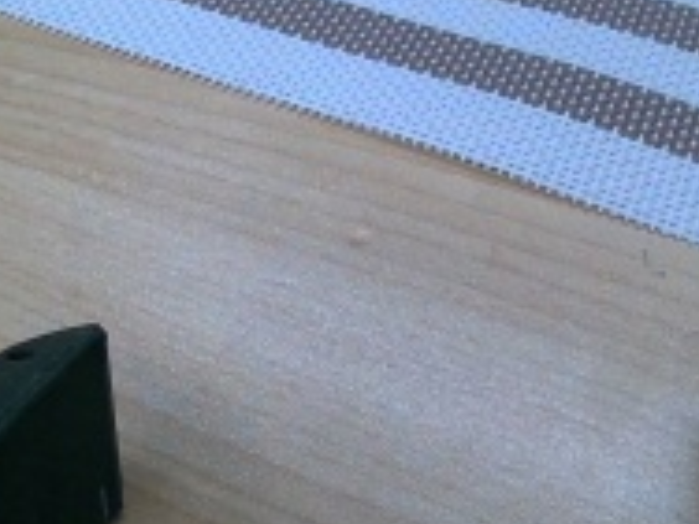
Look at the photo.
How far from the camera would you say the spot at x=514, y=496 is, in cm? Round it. roughly 10 cm
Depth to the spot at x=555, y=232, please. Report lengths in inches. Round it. roughly 5 in
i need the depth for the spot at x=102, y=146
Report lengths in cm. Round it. roughly 13 cm
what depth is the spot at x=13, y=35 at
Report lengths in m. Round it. roughly 0.14 m
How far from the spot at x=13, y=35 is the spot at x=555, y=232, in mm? roughly 99 mm
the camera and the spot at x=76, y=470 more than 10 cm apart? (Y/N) N
